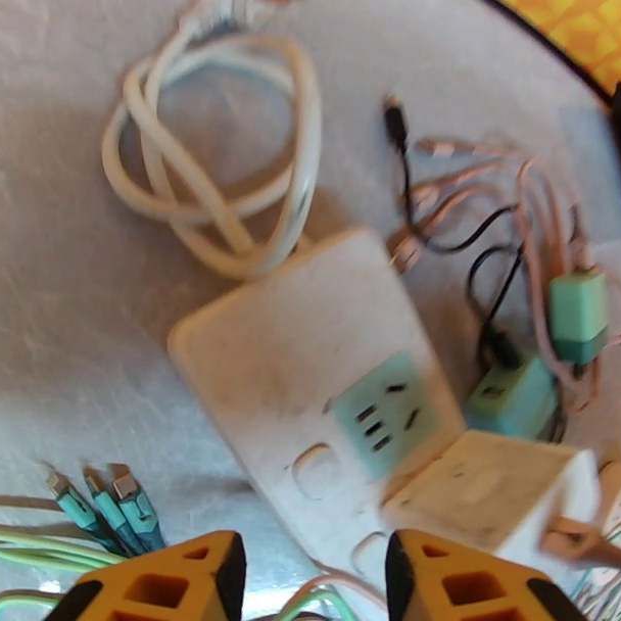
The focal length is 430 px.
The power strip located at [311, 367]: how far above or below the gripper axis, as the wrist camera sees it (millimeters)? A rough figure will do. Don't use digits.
thirteen millimetres up
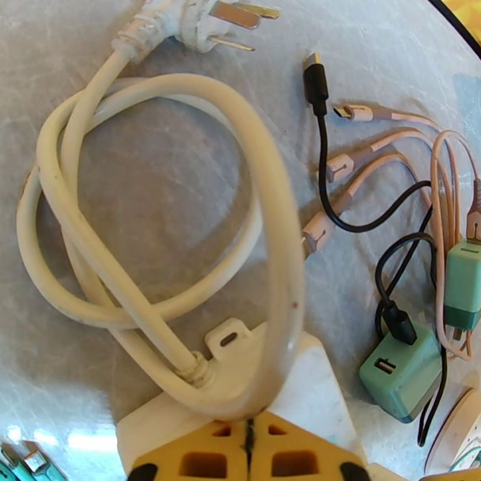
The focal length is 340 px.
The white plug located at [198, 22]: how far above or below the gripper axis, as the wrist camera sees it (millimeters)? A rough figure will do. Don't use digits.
one hundred eleven millimetres up
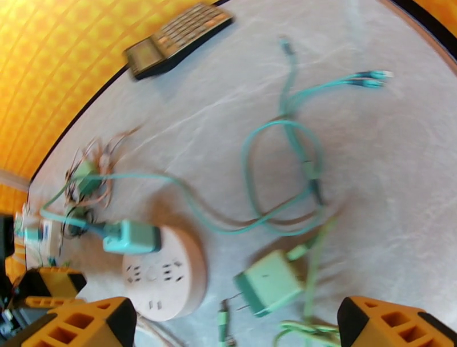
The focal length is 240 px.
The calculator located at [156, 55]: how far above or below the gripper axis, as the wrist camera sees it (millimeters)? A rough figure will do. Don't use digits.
one hundred twenty-four millimetres up
